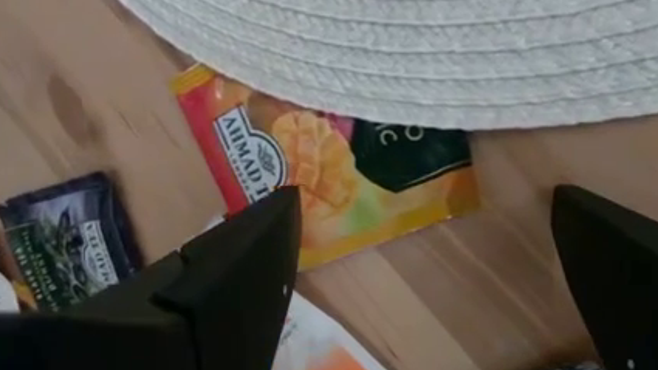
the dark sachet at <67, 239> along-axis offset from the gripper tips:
70 millimeters
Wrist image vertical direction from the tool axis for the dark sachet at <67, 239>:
Down
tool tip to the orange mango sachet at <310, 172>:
45 millimeters
